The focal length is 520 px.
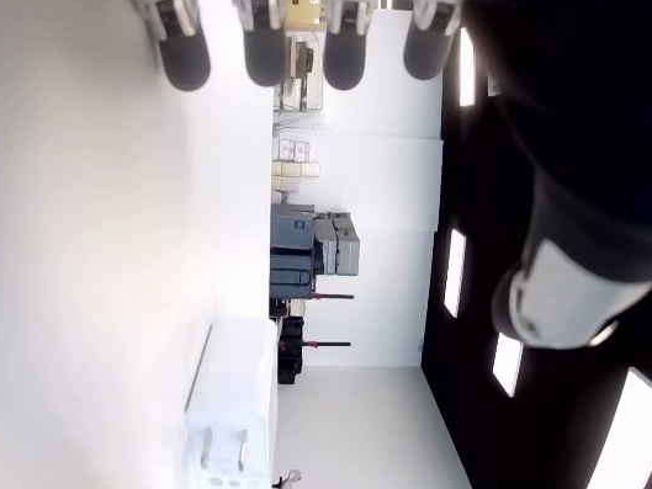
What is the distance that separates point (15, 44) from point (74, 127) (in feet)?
0.083

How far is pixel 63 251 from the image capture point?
0.081 meters

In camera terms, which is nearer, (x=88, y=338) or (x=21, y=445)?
(x=21, y=445)

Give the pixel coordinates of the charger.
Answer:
(227, 434)

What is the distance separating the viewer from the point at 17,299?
0.214ft

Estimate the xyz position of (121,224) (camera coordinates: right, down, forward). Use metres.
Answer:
(-0.046, -0.004, 0.109)

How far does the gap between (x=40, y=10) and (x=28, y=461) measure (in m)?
0.071

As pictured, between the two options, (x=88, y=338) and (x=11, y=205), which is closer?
(x=11, y=205)

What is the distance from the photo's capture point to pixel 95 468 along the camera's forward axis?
0.095 metres

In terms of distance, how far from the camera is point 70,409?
0.278ft

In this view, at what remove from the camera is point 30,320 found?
6.9cm

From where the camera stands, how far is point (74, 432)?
0.086 meters

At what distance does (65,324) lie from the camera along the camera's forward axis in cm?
8.3

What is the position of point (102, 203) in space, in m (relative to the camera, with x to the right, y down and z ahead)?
(-0.045, -0.008, 0.097)

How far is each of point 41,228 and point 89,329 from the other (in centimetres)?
3.0

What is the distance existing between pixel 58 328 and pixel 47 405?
14 millimetres

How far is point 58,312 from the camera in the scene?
0.262 ft
